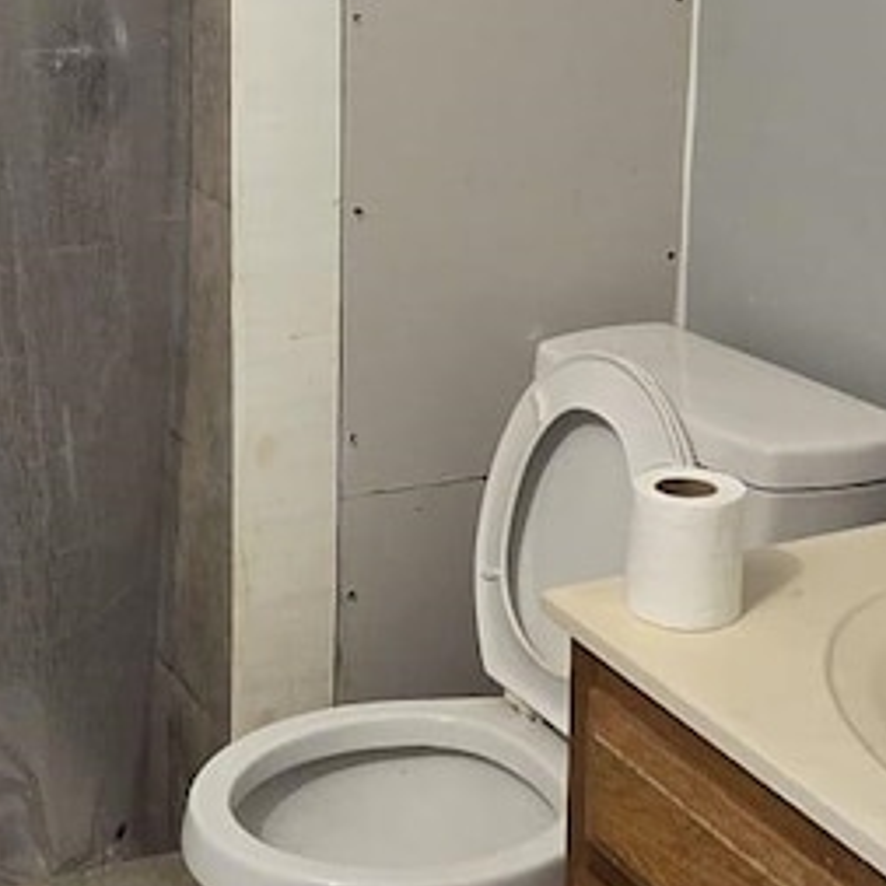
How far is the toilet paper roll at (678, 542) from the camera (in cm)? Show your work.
Endpoints: (684, 467), (684, 635)
Actual span ≈ 12.0 cm
Apparent span = 635 − 467 = 168 px
Focal length ≈ 1980 px
Distance from the camera = focal length × actual span / apparent span = 1980 × 12.0 / 168 = 141.4 cm
